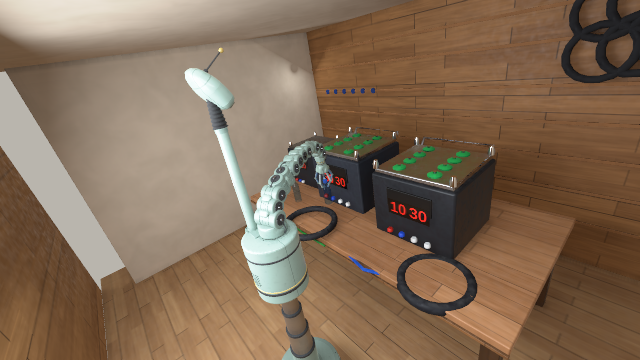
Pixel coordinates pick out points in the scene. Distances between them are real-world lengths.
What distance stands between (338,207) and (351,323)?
1.03 meters

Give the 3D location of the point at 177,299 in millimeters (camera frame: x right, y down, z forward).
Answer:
(-1577, 1323, 2978)

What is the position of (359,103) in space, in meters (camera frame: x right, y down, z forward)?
(0.563, -1.090, 3.835)

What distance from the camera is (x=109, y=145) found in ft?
9.38

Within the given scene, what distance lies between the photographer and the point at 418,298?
4.981ft

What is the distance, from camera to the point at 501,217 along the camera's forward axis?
2.05 meters

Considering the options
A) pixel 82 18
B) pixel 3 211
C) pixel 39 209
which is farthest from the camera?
pixel 39 209

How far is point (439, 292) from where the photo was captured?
154.6 centimetres

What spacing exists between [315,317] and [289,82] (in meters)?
3.21

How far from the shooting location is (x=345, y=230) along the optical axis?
87.67 inches

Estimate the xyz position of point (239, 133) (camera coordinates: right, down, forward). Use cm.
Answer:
(-112.3, -64.9, 375.3)

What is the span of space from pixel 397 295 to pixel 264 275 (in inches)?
67.45

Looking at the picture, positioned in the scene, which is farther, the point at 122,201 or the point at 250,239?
the point at 122,201

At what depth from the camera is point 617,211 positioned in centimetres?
220.6

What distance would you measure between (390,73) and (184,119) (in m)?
2.57

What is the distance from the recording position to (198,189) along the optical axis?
356.1 cm

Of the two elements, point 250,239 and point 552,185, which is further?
point 552,185

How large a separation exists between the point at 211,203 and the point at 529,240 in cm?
347.7

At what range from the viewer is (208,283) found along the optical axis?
312.4 cm

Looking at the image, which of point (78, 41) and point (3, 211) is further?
point (3, 211)

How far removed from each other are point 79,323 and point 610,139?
4518 mm

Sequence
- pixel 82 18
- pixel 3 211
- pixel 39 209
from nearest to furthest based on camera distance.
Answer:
pixel 82 18, pixel 3 211, pixel 39 209

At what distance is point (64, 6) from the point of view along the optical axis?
42.08 inches
